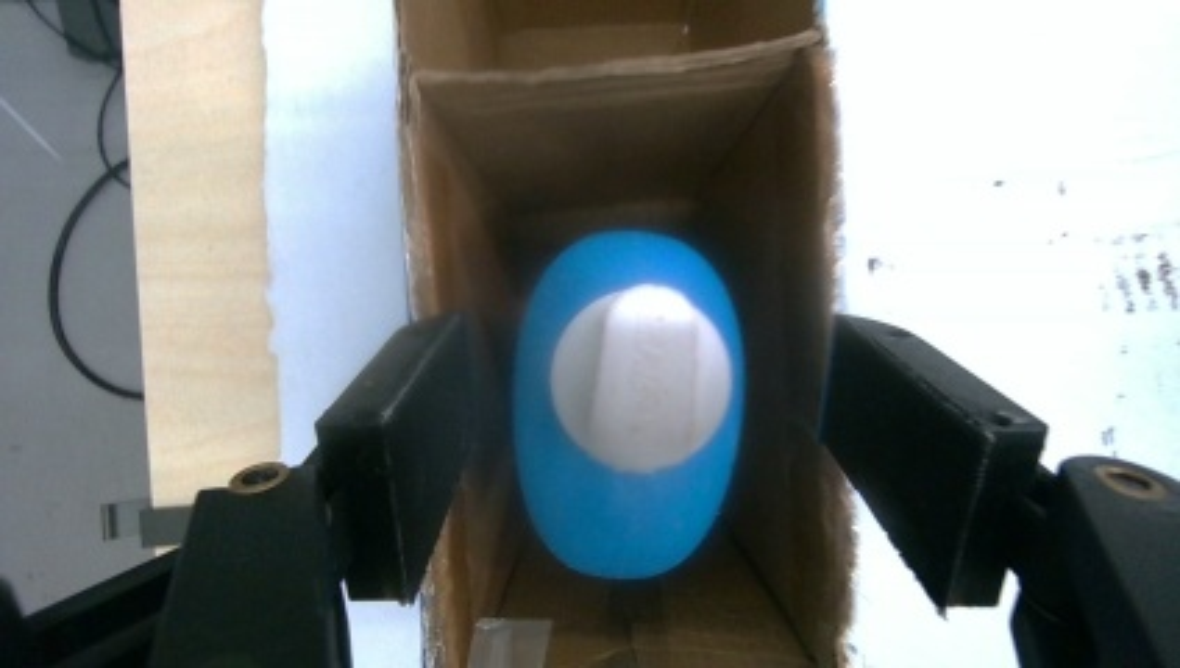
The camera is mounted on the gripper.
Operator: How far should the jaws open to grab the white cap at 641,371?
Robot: about 32 mm
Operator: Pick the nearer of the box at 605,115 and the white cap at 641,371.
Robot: the white cap
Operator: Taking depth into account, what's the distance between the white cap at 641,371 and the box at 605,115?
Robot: about 91 mm
